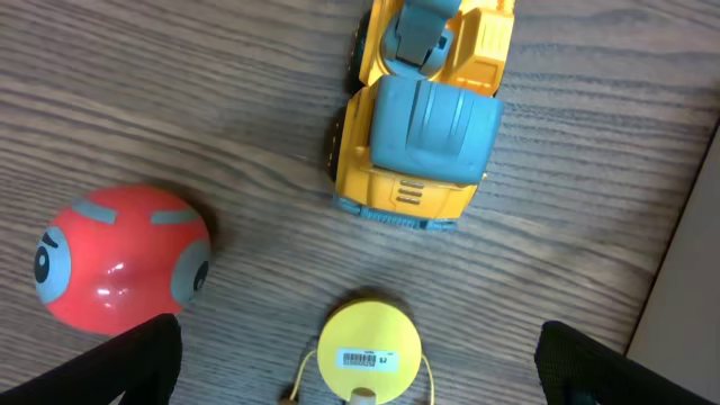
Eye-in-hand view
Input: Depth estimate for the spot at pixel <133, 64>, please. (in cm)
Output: 17.0 centimeters.
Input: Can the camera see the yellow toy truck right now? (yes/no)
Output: Yes.
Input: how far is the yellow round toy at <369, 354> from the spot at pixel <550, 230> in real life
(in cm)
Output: 11.1 centimeters.
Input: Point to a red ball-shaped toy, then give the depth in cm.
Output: <118, 259>, 12.0 centimeters
